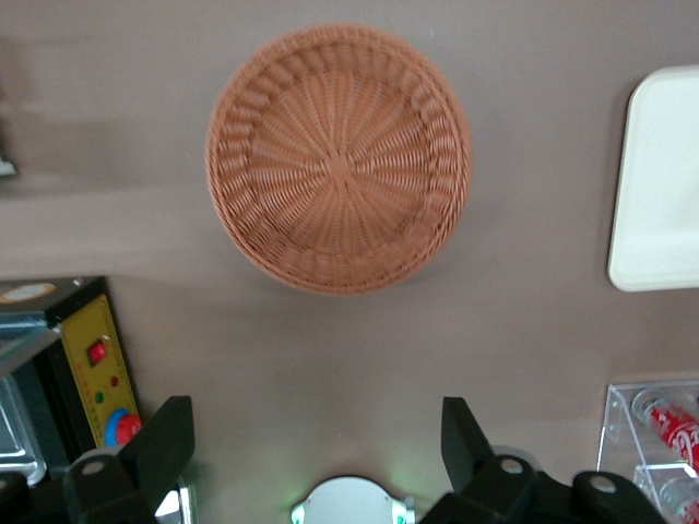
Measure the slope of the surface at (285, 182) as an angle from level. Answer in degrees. 2°
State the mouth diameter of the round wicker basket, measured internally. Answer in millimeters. 275 millimeters
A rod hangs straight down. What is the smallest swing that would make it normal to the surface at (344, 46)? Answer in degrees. 63°
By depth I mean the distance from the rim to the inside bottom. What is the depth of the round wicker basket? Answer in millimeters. 47 millimeters
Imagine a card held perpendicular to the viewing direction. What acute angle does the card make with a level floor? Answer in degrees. 18°
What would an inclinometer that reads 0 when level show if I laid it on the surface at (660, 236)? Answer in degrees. 0°
